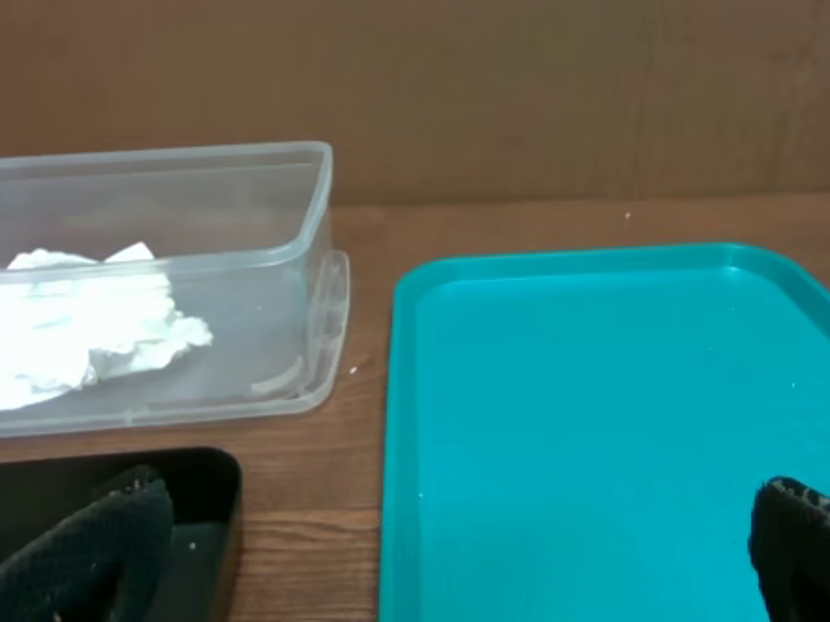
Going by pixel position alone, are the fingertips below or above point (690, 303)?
Below
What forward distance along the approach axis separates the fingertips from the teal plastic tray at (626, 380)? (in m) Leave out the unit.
0.235
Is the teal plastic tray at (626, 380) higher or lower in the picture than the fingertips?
Higher
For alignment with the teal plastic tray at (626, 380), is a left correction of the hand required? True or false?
False
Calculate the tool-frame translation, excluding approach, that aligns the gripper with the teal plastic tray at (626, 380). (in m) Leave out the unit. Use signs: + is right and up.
[0.098, -0.142]
